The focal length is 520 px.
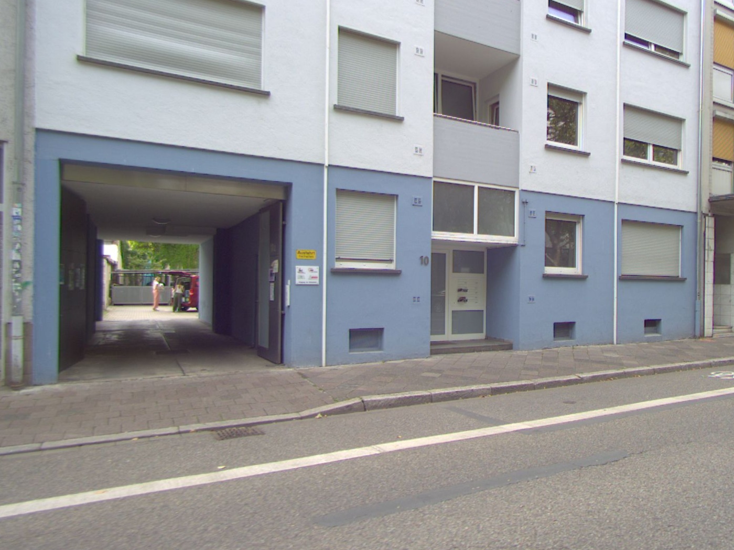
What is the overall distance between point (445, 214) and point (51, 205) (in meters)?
6.35

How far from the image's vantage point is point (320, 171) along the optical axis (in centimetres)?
909

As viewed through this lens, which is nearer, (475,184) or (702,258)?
(475,184)

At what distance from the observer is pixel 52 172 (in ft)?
25.0

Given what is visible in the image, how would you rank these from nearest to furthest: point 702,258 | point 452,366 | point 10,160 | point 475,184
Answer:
point 10,160, point 452,366, point 475,184, point 702,258

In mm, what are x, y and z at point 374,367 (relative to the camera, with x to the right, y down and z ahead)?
(134, 1444, 8409)

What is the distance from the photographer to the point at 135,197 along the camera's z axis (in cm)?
1043

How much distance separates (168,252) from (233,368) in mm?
43354

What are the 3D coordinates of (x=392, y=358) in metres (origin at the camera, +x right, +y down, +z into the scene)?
(0.49, 1.47, 9.50)

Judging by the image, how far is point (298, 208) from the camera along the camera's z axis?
351 inches

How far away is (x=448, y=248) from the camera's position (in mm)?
11509

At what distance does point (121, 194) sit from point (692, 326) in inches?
550

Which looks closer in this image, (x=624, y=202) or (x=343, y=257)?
(x=343, y=257)

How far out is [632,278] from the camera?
12352 mm

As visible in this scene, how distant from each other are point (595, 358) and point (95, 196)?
32.7 feet

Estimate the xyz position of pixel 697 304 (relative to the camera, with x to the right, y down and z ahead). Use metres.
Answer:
(9.16, 0.79, 13.42)

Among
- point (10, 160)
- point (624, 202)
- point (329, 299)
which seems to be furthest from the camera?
point (624, 202)

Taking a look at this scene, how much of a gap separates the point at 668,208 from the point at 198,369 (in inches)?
470

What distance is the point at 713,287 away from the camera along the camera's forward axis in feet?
48.7

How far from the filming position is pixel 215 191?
9.38 meters

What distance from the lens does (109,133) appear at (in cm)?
788

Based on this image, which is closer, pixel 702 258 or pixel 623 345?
pixel 623 345

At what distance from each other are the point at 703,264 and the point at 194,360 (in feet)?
43.0
